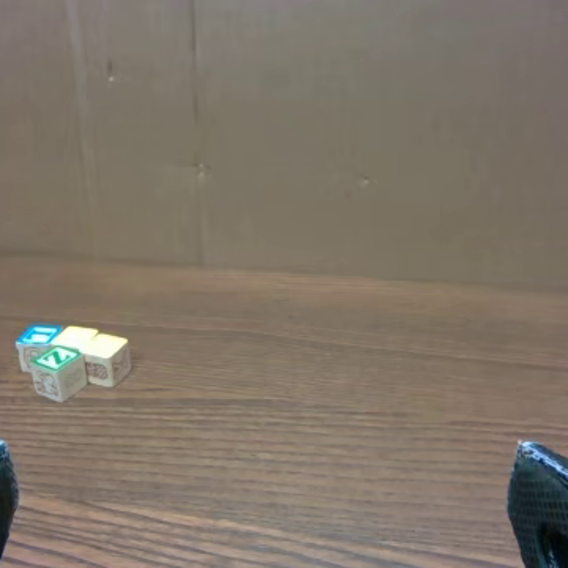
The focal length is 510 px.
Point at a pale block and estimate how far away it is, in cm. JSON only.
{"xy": [59, 376], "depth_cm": 39.7}
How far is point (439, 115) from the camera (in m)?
0.530
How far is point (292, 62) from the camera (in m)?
0.534
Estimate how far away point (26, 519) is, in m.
0.305
